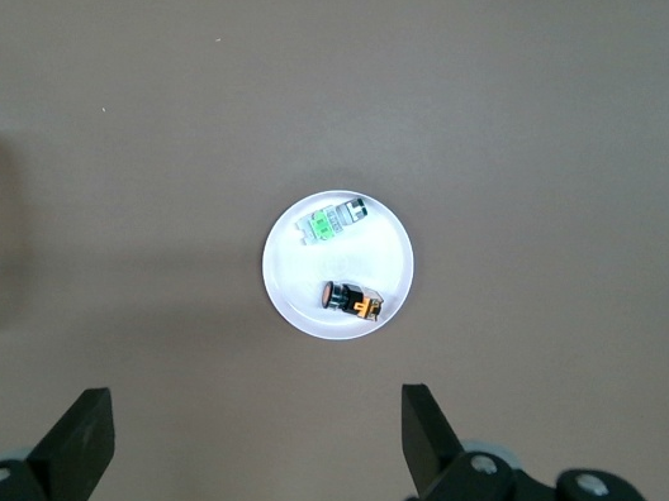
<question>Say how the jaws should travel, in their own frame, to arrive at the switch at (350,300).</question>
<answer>right by 8.8 cm; down by 8.8 cm; forward by 41.3 cm</answer>
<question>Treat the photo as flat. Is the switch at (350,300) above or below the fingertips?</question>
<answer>above</answer>
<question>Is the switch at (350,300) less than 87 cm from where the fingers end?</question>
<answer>yes</answer>
